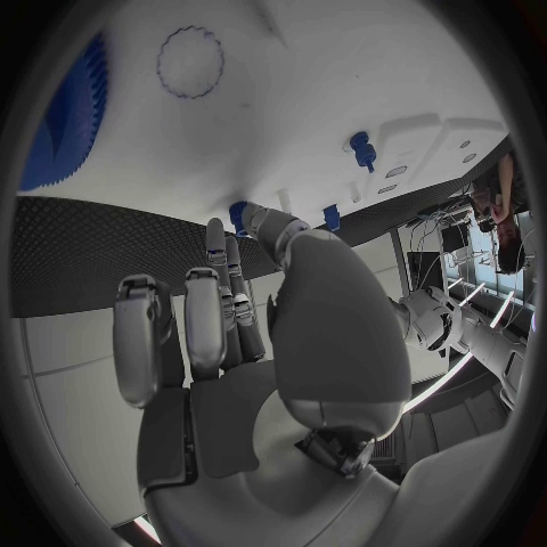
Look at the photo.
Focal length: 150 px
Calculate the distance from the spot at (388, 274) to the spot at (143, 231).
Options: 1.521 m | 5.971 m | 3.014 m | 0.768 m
1.521 m
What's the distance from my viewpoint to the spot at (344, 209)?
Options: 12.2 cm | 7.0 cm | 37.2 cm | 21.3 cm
21.3 cm
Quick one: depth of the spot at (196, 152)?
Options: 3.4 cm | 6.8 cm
6.8 cm
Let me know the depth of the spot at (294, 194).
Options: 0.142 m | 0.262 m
0.142 m
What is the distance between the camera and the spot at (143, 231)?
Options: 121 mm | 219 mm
121 mm
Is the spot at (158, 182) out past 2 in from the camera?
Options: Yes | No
Yes
